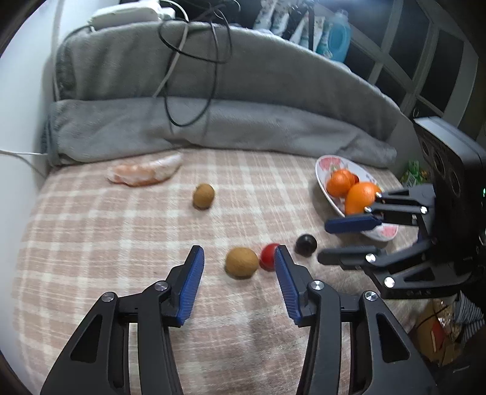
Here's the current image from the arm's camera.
Input: Which is it in the photo: is the brown fruit seen at <203, 196> to the left or to the right of the big orange seen at <360, 196>?
[A] left [B] right
Output: A
Input: From the camera's view, compared with the big orange seen at <360, 196>, is the plaid cloth seen at <95, 236> right or left?
[A] left [B] right
Output: A
Input: Quick check: is the brown fruit seen at <203, 196> less than 10 millimetres wide?
[A] Yes [B] No
Output: B
